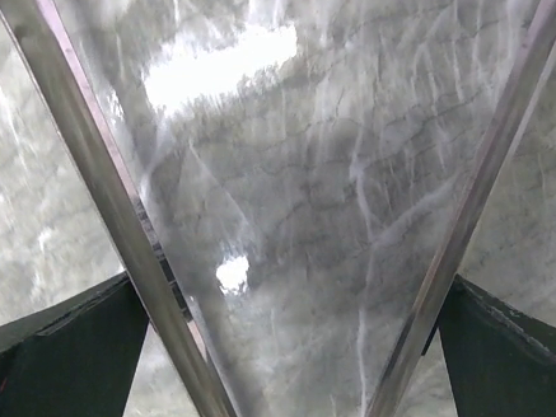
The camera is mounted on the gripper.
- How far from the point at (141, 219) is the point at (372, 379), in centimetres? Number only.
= 9.0
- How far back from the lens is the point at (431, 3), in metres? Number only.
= 0.126
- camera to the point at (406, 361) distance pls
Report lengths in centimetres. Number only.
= 15.8
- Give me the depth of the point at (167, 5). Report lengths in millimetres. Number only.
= 135
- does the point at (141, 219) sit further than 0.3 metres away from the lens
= No.
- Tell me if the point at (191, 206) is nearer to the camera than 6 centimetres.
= No.
